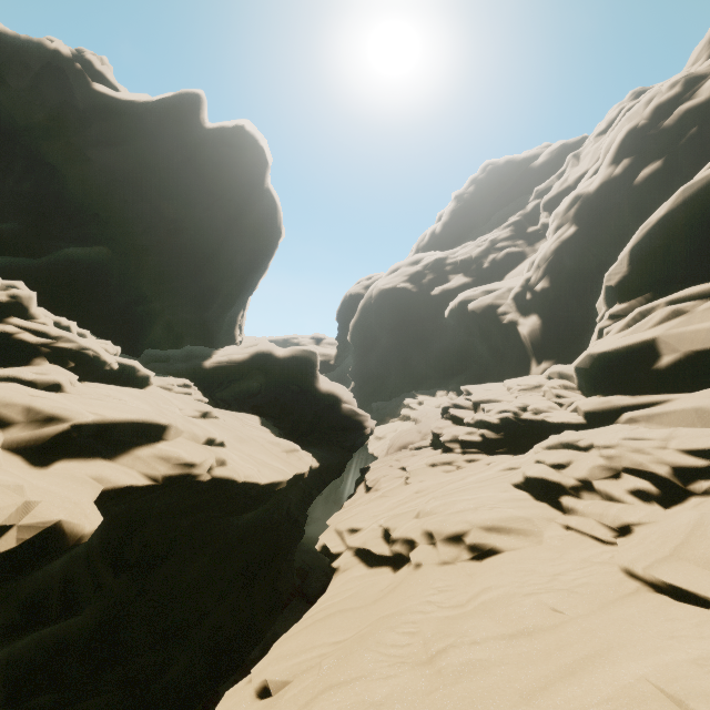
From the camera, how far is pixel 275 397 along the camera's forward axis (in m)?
20.3

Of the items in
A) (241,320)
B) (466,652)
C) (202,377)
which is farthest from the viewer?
(241,320)

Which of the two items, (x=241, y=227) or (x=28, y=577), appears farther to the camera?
(x=241, y=227)

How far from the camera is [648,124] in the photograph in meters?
28.5

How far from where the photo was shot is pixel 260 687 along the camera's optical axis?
18.2ft

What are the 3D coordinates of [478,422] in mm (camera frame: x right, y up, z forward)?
(5502, -2985, 15789)

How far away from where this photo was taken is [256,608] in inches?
573

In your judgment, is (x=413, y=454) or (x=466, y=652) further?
(x=413, y=454)

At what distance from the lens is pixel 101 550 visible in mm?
7637

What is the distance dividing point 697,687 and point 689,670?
1.08 ft

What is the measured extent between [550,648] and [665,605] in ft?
6.10

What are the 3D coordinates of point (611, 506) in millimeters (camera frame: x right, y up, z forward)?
(5530, -3261, 7645)

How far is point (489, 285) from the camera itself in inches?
1807

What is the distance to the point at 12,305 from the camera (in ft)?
29.0

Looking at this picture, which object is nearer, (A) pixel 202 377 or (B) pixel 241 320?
(A) pixel 202 377

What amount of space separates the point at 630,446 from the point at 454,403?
10.8 m

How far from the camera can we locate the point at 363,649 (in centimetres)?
511

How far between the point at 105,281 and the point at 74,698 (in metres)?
25.3

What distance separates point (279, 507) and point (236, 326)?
3310 centimetres

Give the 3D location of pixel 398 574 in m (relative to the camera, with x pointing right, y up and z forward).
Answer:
(1.03, -5.15, 8.35)

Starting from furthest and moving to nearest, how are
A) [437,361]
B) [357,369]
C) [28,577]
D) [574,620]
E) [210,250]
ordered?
[357,369], [437,361], [210,250], [28,577], [574,620]

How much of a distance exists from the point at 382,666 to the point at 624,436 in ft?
26.2

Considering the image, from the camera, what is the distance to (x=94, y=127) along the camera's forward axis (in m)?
28.3
